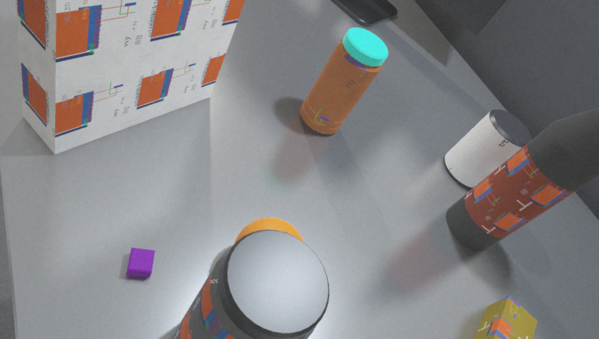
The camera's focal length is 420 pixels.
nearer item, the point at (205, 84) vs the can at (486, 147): the point at (205, 84)
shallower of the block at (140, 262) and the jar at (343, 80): the block
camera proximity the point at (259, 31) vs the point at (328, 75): the point at (328, 75)
